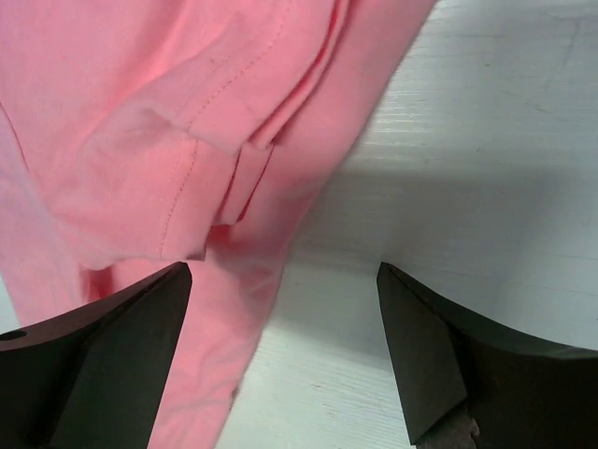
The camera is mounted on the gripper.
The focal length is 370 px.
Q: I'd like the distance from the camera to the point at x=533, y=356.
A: Close to 54 millimetres.
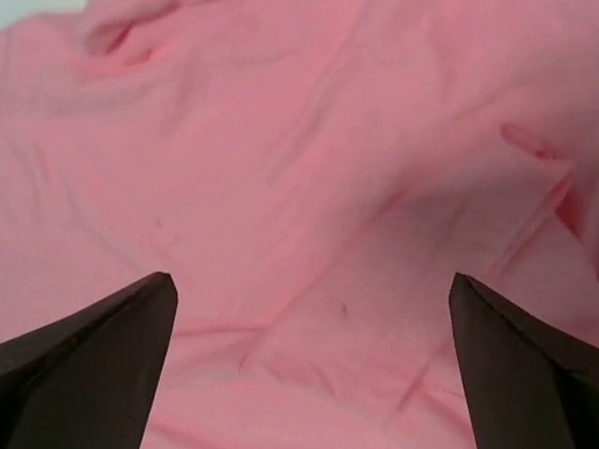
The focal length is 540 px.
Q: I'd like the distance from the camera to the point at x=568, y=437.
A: Close to 74 millimetres.
